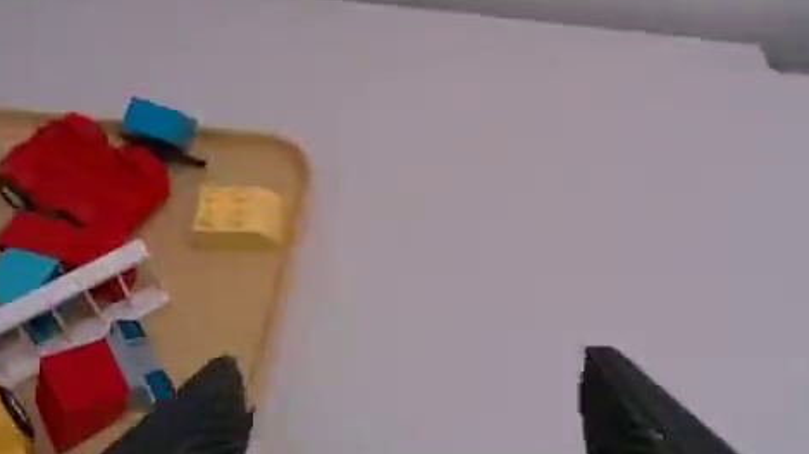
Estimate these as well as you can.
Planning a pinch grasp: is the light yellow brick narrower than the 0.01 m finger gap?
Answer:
Nope.
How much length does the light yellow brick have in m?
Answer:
I make the light yellow brick about 0.049 m.
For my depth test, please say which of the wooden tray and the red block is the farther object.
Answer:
The wooden tray, by depth.
